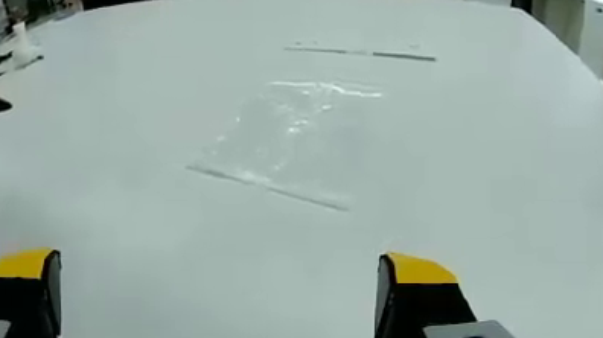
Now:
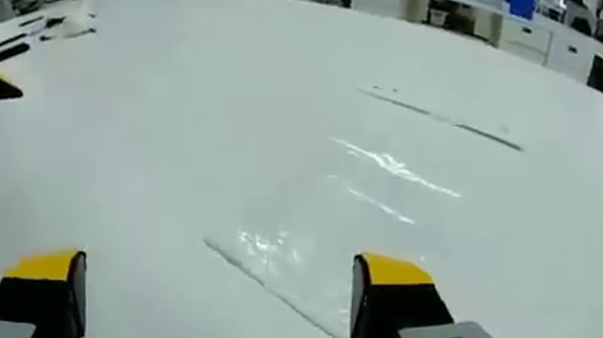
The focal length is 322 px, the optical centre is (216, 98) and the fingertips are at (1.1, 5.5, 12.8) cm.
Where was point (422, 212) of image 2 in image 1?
[360, 125]
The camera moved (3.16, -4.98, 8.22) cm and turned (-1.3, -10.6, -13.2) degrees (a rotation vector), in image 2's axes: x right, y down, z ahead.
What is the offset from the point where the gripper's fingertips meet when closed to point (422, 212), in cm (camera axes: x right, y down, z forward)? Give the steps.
In image 1: (360, 125)
Lens distortion: too large to triangulate
Estimated depth: about 25.1 cm
Right of the camera: about 20.0 cm
Down from the camera: about 11.1 cm
From the fingertips = (right, down, depth) - fingertips = (20.0, 11.1, 25.1) - (1.1, 5.5, 12.8) = (18.9, 5.6, 12.3) cm
Between the fingers? no
